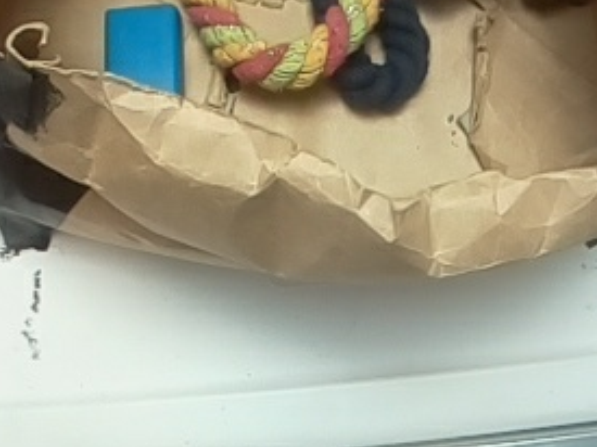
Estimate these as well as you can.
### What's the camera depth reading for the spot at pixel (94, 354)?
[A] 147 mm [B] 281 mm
[B]

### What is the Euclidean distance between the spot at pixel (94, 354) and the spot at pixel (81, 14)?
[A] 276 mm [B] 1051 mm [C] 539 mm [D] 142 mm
[D]

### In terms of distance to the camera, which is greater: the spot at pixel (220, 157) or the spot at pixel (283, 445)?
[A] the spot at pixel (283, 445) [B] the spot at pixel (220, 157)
[A]

